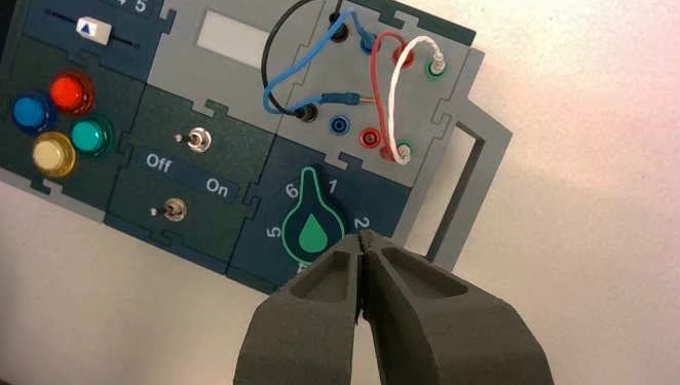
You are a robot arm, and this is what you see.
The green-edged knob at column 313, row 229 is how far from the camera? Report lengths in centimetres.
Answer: 28.9 cm
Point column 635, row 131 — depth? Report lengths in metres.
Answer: 0.364 m
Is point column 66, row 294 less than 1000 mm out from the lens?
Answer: Yes
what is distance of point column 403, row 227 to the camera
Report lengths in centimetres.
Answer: 30.5 cm
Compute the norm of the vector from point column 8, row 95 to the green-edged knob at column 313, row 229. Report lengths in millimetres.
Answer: 250 mm
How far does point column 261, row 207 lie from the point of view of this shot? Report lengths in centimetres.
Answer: 31.2 cm
